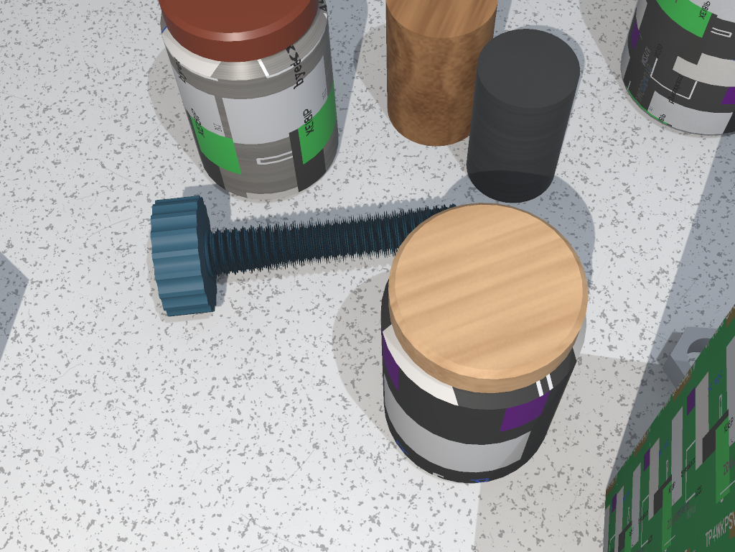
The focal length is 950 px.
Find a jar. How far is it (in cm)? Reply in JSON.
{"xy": [479, 338], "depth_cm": 27.8}
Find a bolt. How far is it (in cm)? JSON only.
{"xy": [210, 253], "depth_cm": 38.2}
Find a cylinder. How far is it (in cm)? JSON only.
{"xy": [435, 65], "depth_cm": 39.1}
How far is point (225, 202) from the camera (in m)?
0.429
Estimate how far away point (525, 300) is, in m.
0.284
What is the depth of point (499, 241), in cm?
29.4
